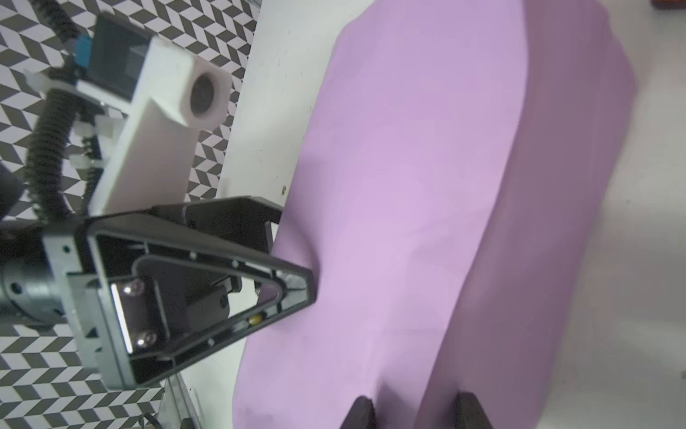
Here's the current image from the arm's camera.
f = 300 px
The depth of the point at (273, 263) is 5 inches.
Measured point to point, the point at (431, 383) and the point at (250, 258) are 4 inches apart.
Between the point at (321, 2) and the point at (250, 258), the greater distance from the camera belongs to the point at (321, 2).
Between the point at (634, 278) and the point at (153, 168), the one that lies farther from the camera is the point at (153, 168).
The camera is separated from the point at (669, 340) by 3 inches.
